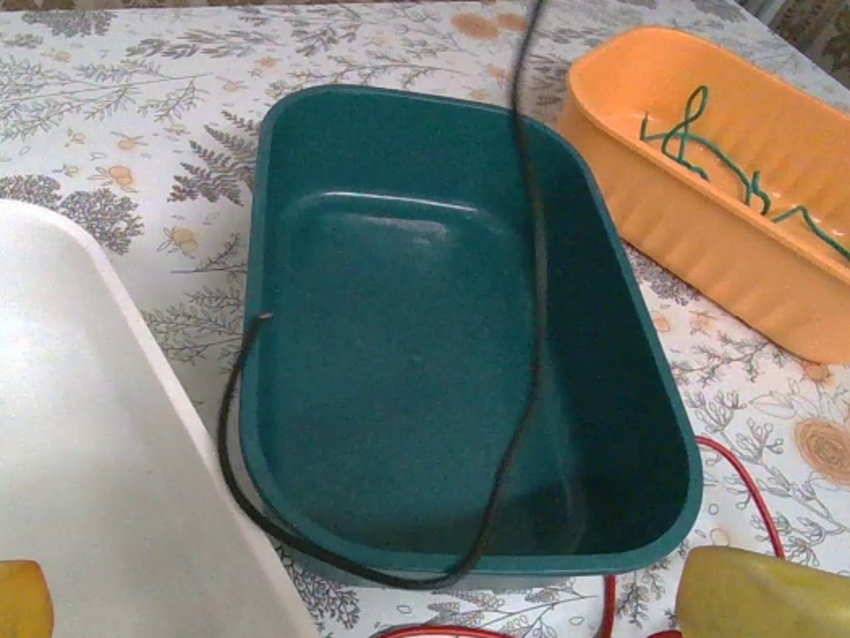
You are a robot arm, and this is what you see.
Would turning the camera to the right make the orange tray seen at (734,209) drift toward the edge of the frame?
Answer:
no
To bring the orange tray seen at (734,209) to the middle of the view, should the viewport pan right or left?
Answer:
right
